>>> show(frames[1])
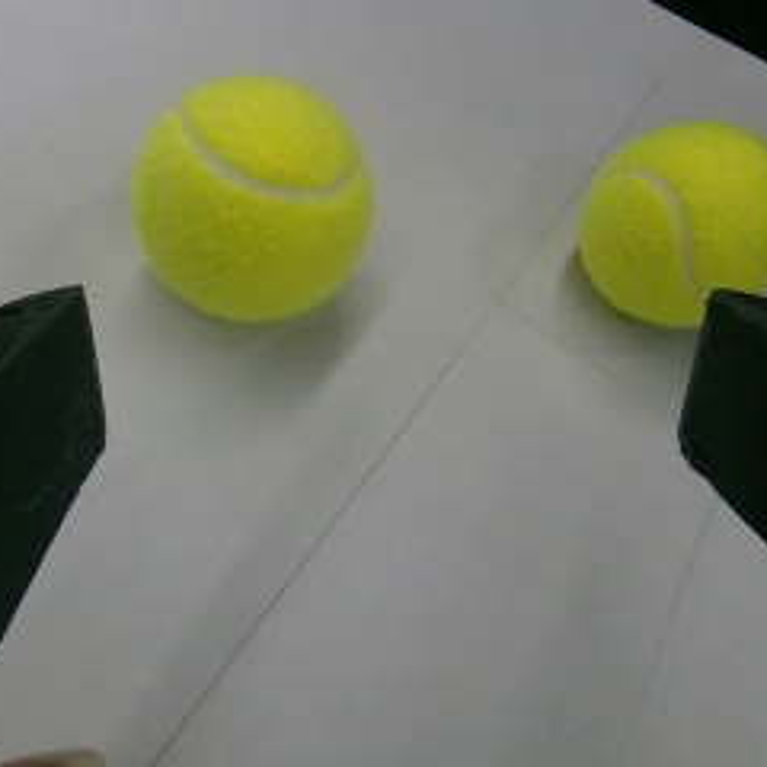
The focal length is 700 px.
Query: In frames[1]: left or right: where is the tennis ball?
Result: Left
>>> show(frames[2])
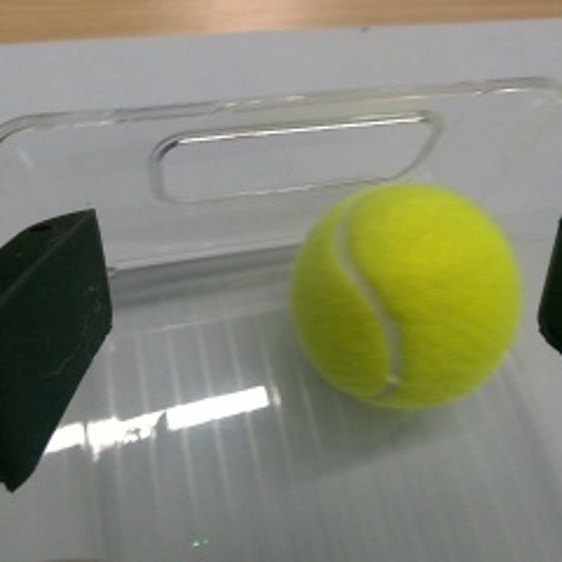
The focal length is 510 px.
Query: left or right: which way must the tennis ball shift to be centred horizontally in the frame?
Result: Left
